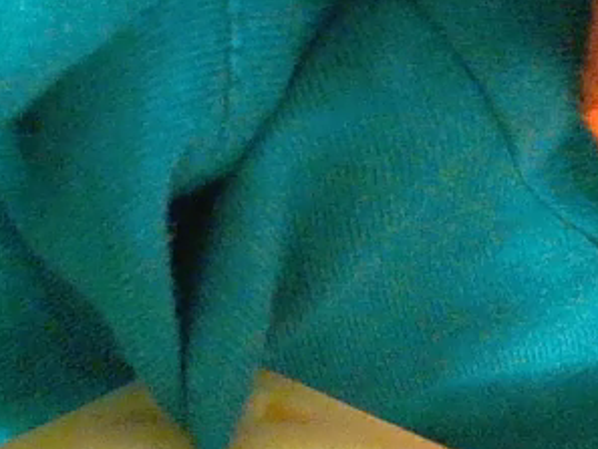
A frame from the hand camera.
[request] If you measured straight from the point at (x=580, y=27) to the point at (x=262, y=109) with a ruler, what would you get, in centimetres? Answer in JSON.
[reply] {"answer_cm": 3.1}
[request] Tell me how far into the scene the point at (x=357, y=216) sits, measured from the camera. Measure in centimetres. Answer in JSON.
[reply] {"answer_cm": 8.4}
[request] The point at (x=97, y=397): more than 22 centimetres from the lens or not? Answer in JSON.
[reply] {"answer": false}
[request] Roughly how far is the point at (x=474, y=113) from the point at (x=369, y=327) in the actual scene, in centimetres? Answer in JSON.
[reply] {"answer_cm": 2.8}
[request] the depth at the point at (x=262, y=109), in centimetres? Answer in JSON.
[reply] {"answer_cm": 7.6}
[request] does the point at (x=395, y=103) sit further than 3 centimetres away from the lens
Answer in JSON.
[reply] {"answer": true}
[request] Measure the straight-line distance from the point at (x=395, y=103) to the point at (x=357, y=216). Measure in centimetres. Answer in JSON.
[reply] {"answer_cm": 1.2}
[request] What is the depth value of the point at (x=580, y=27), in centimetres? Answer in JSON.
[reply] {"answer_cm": 7.6}
